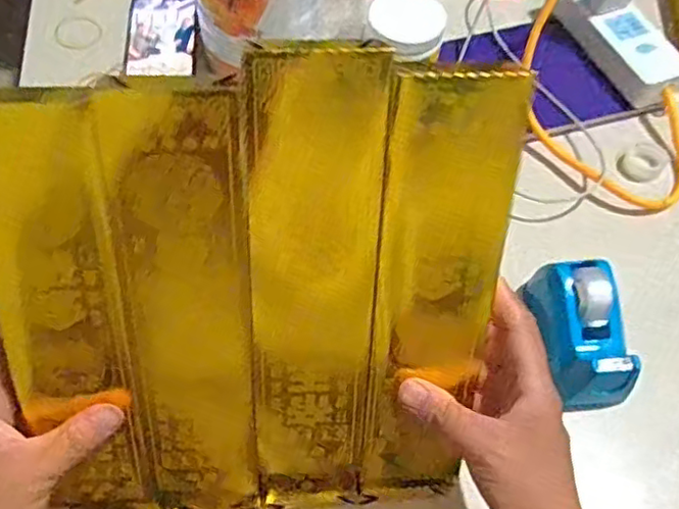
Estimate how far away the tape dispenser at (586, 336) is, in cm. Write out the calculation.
Edges: (558, 262), (603, 409)
Actual size ≈ 12.0 cm
Size in pixels = √((603 − 558)² + (409 − 262)²) = 154 px
Focal length ≈ 630 px
Depth = focal length × actual size ÷ size in pixels = 630 × 12.0 ÷ 154 = 49.1 cm
